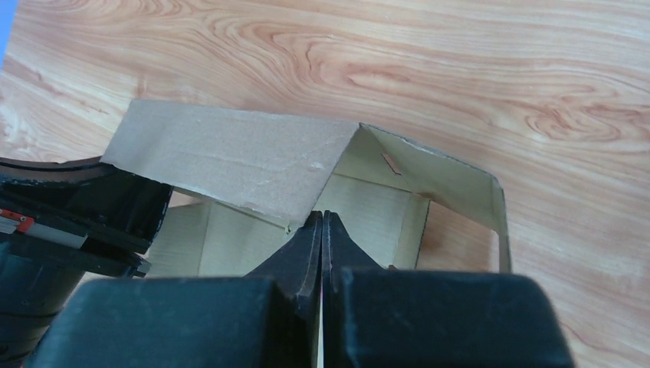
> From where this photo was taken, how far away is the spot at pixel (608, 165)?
18.2 centimetres.
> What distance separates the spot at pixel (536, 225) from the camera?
19.4 centimetres.
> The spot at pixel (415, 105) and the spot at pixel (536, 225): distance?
10.7 centimetres.
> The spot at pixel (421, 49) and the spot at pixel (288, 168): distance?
14.5 centimetres.
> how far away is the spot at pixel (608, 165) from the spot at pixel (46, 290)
32.0 centimetres.
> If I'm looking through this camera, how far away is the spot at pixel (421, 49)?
22.9 centimetres.
